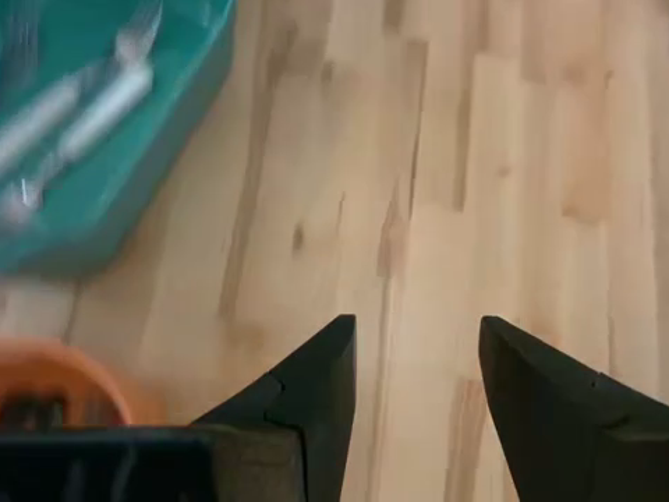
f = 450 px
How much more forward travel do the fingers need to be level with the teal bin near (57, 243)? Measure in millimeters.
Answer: 109
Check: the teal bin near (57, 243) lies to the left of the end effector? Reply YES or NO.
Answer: YES
